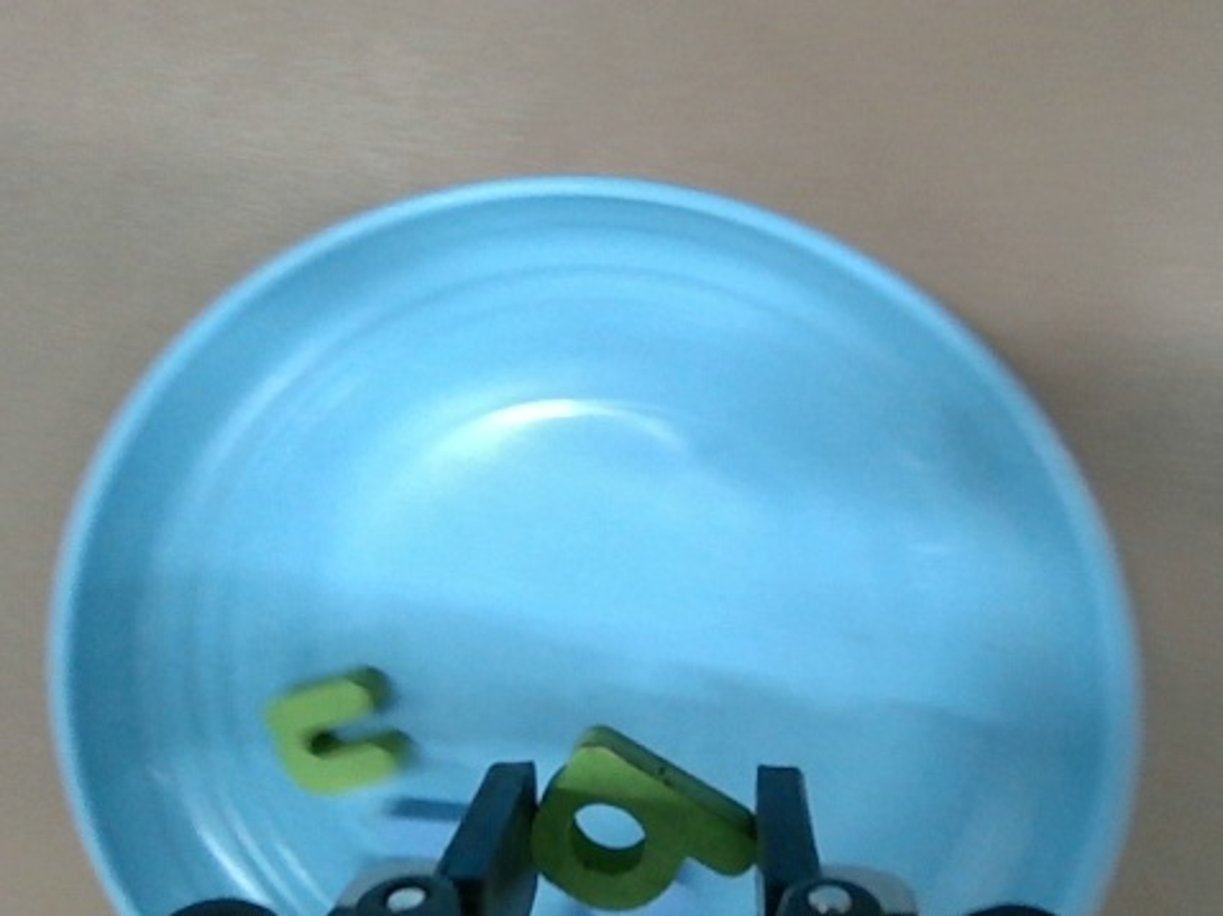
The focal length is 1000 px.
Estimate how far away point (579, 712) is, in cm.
20.4
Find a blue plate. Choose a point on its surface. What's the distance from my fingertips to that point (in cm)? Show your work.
Where the fingertips would meet: pixel (641, 856), depth ~ 16.4 cm
Blue plate: pixel (569, 451), depth ~ 19.4 cm
Forward = object depth - fingertip depth = 19.4 - 16.4 = 3.0 cm
Right of the fingertips ~ -1.6 cm
Down from the fingertips ~ -6.8 cm
Total distance = sqrt(forward**2 + right**2 + down**2) = sqrt(3.0**2 + (-1.6)**2 + (-6.8)**2) = 7.6 cm
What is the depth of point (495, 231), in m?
0.17
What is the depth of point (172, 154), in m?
0.19
